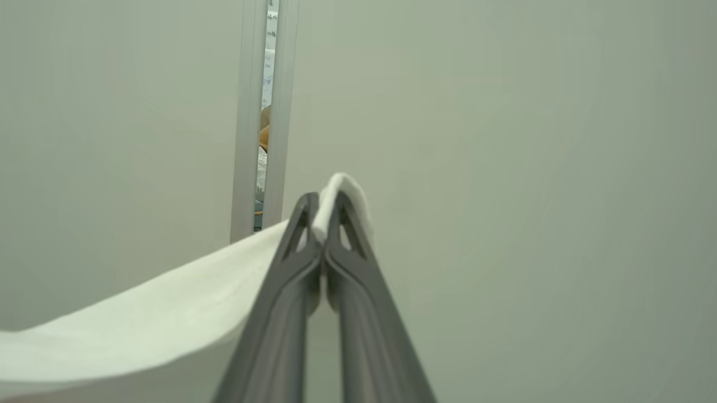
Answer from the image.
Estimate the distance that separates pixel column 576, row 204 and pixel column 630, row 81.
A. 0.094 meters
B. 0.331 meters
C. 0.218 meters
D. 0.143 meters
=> C. 0.218 meters
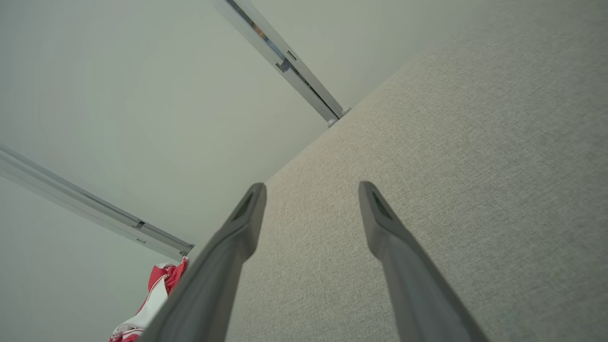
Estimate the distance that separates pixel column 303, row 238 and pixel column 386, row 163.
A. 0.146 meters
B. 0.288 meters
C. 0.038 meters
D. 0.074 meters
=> A. 0.146 meters
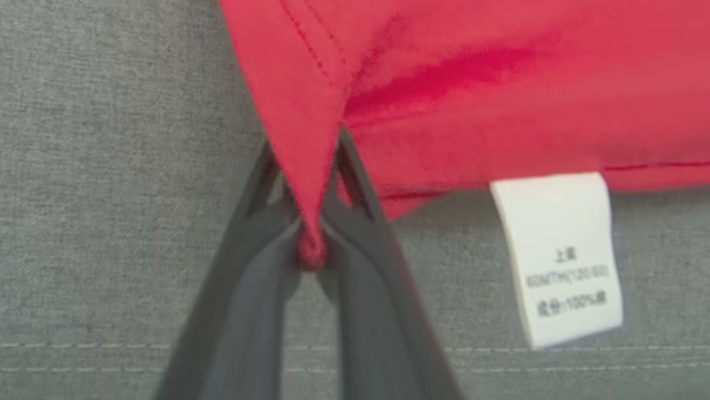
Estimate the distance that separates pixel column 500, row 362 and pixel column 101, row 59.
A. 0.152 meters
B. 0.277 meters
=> A. 0.152 meters
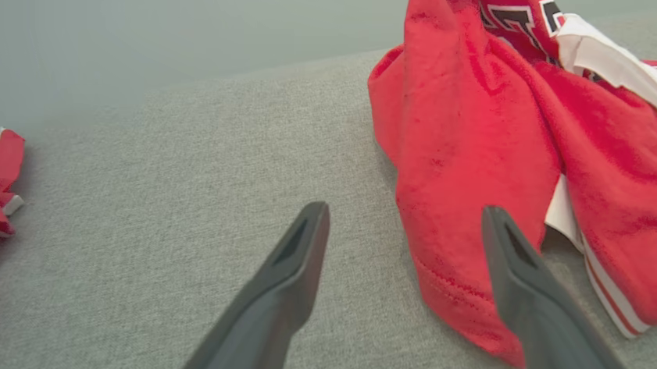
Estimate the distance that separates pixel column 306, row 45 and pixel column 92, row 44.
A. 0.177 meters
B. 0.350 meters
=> B. 0.350 meters
